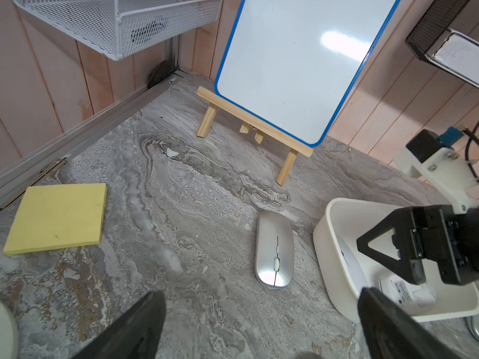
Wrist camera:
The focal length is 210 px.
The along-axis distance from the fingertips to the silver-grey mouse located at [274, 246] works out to 15.0 cm.
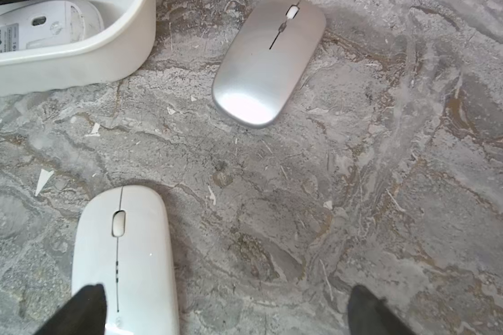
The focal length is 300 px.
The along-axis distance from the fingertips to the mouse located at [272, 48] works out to 16.1 cm.
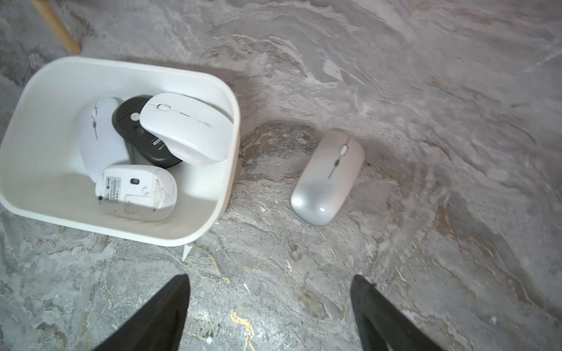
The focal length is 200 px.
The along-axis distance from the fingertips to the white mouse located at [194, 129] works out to 15.3 cm.
